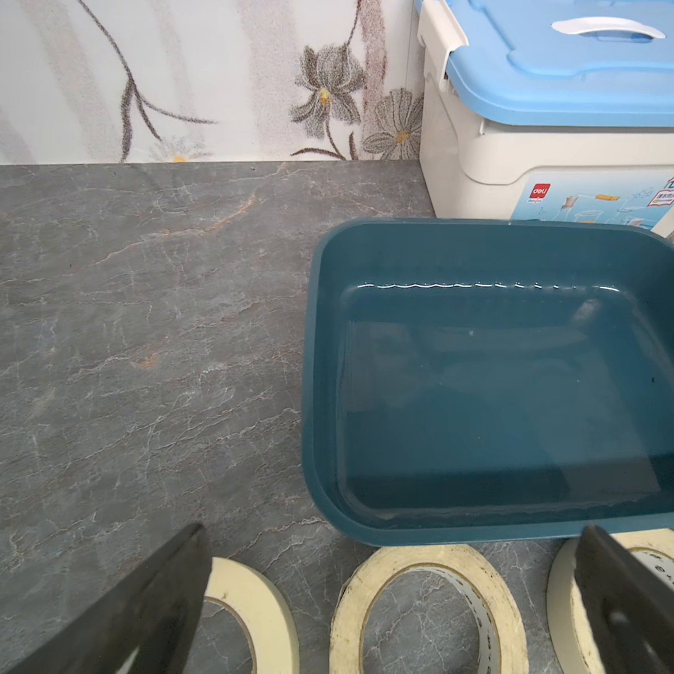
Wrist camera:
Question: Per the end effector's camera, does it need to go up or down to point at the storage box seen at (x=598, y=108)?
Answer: up

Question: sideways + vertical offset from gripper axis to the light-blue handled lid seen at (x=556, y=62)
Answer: 13.0 cm right and 13.2 cm up

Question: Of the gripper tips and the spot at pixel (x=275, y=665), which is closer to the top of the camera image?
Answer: the gripper tips

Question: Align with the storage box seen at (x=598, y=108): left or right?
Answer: right

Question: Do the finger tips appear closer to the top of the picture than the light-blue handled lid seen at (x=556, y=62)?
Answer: no

